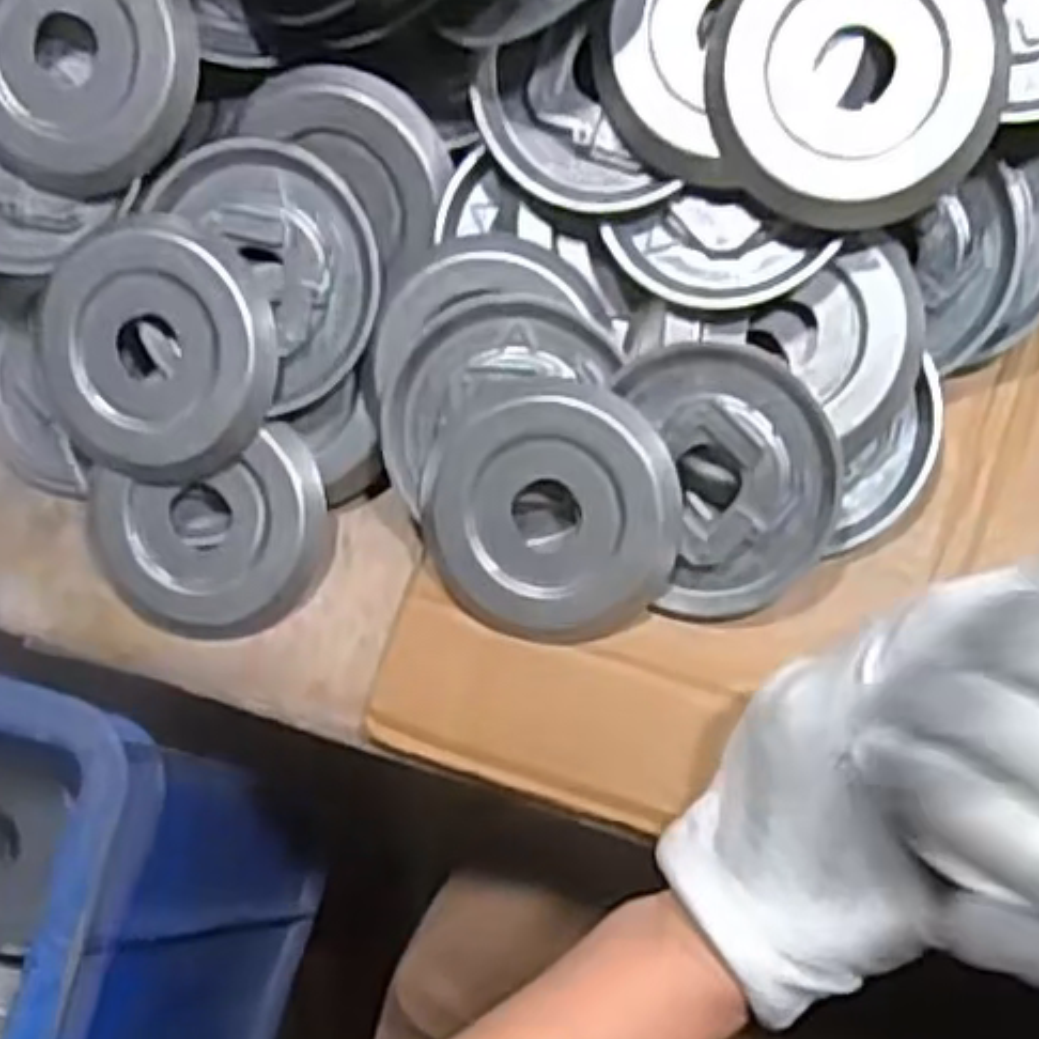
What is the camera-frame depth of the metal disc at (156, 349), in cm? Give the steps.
Opposite edges: (156, 218), (156, 484)
Real size across the view ≈ 8.9 cm
Size in pixels = 484 - 218 = 266 px
Focal length ≈ 1280 px
Depth = focal length * real size / size in pixels = 1280 * 8.9 / 266 = 42.8 cm
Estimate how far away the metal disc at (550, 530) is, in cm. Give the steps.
Opposite edges: (417, 513), (682, 513)
Real size across the view ≈ 8.5 cm
Size in pixels = 682 - 417 = 265 px
Depth = focal length * real size / size in pixels = 1280 * 8.5 / 265 = 41.1 cm
